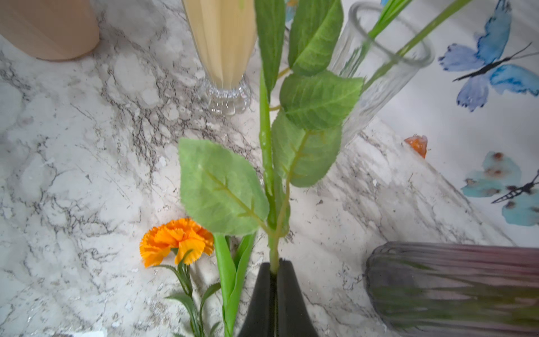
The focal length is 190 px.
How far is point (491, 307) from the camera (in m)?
0.146
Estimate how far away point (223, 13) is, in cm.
16.8
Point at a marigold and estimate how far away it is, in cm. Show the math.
Position in the image: (182, 234)
Edges: (139, 244), (213, 239)
Span in the image = √((213 - 139)² + (244 - 239)²) = 74 px
Physical span ≈ 7.0 cm
Distance = focal length × physical span / span in the image = 190 × 7.0 / 74 = 18.0 cm
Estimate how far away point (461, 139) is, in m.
0.354
